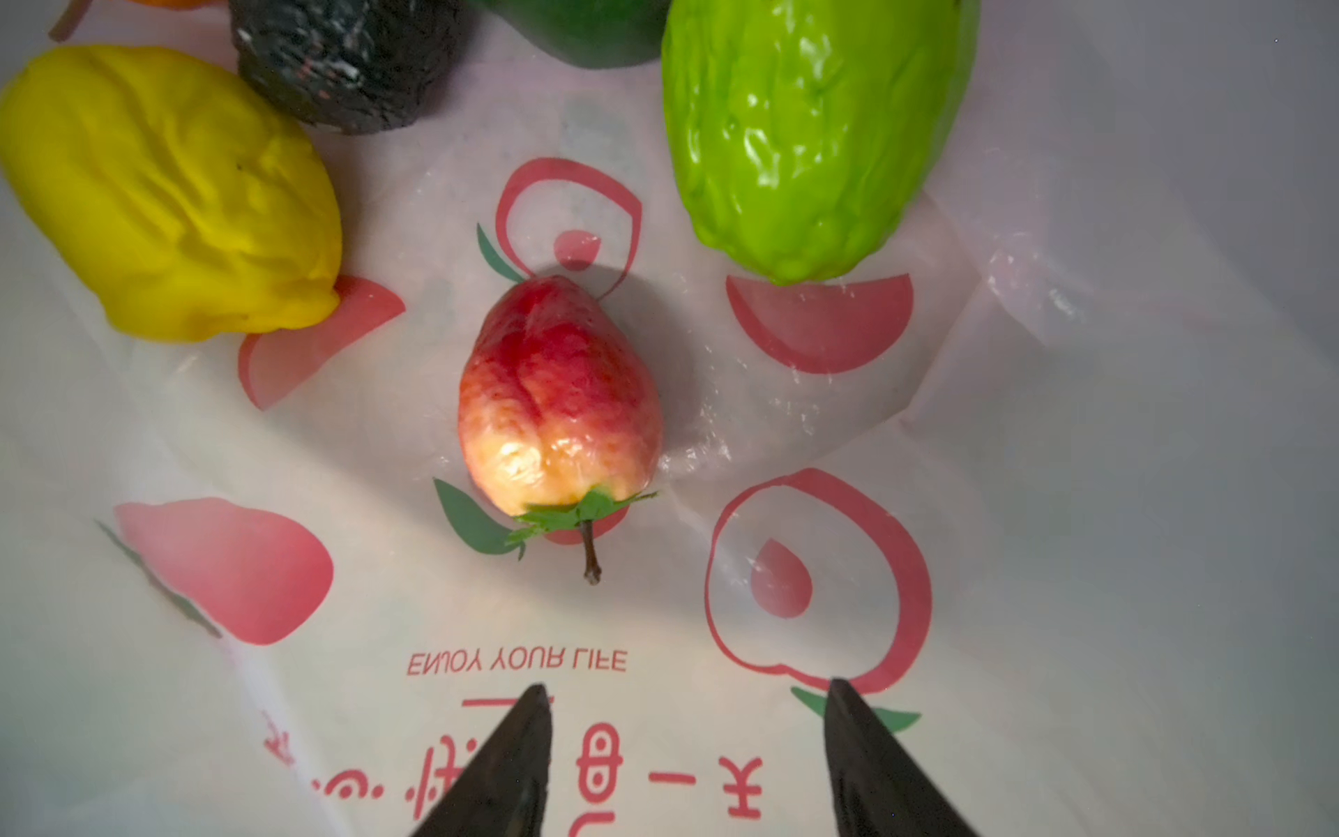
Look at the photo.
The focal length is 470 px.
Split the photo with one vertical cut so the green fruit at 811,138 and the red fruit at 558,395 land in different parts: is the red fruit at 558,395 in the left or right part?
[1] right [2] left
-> 2
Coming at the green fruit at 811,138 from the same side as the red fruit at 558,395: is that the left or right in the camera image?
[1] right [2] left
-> 2
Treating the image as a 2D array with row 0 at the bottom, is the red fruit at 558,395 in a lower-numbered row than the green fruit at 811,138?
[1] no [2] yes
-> 2
